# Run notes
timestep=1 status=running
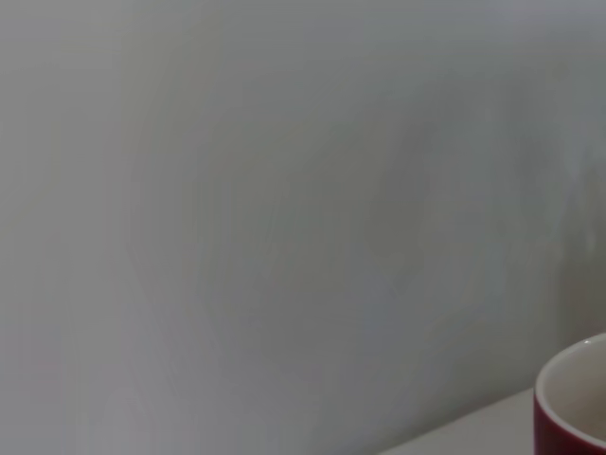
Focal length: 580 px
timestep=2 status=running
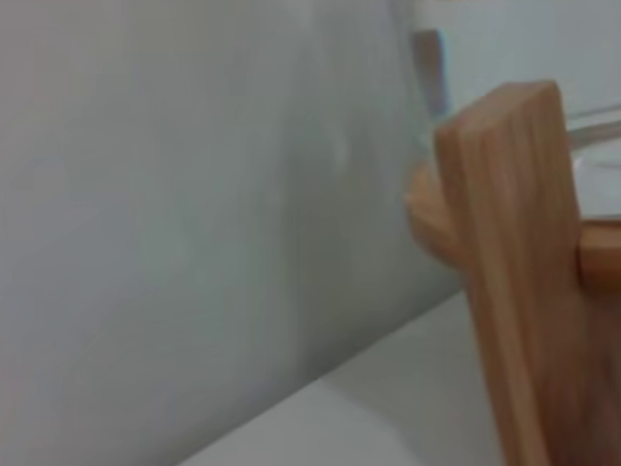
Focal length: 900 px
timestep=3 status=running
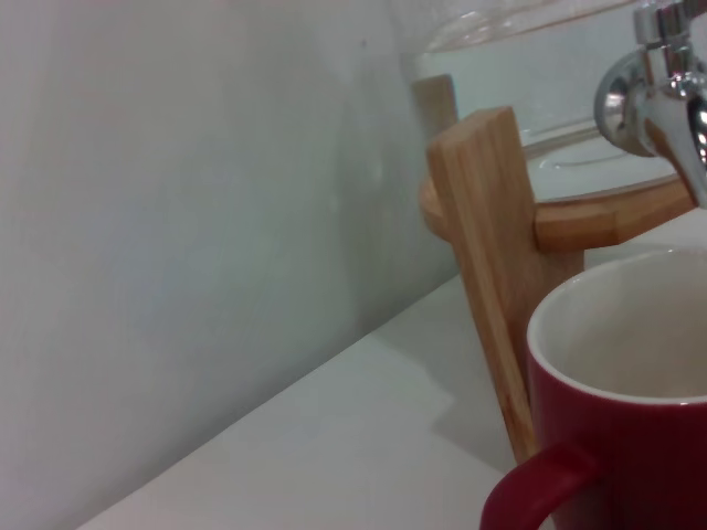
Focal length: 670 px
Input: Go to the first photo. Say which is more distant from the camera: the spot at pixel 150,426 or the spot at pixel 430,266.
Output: The spot at pixel 430,266.
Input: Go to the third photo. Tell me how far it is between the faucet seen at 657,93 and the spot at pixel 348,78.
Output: ~23.8 cm.
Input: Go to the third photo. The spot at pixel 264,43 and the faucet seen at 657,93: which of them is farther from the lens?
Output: The spot at pixel 264,43.
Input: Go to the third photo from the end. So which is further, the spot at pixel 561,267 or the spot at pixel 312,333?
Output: The spot at pixel 561,267.
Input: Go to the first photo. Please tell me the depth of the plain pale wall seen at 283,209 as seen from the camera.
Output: ~39.5 cm.
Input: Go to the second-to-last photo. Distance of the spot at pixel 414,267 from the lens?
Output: ~45.2 cm.
